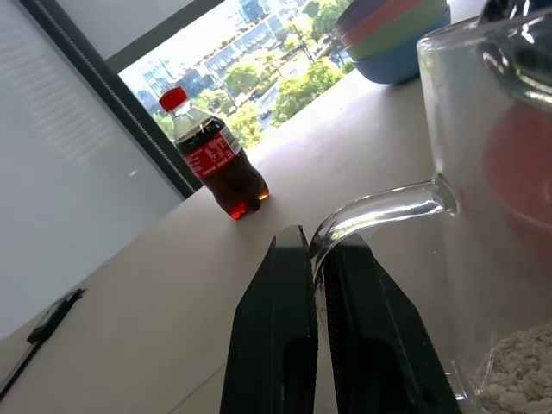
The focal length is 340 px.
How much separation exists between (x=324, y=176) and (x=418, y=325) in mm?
311

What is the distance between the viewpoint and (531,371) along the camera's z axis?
0.392 feet

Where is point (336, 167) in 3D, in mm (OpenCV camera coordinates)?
(65, -43, 368)

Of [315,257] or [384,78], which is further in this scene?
[384,78]

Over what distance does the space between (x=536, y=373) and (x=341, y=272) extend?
0.10 metres

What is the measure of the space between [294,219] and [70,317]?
1.127 feet

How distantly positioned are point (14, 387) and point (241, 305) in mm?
456

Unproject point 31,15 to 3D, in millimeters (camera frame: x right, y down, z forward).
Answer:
(-505, -399, 698)

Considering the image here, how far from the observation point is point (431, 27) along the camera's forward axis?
1.274 ft

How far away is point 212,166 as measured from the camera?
14.77 inches

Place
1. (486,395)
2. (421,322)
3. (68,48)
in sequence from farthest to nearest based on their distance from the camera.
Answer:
(68,48) → (486,395) → (421,322)

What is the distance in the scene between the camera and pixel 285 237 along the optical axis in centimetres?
8.3

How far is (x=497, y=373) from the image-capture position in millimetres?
124

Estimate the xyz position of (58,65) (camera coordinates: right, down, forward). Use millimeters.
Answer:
(-474, -311, 734)

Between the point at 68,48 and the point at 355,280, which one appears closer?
the point at 355,280

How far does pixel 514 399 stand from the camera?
114 mm

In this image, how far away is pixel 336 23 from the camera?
1.453ft

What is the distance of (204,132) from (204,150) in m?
0.02

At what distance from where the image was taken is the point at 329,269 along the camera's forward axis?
0.263 ft

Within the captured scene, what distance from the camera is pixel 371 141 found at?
37.4cm

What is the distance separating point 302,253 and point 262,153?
0.54 metres

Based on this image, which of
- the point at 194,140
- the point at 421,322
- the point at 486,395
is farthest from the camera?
the point at 194,140

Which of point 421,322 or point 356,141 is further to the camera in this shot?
point 356,141
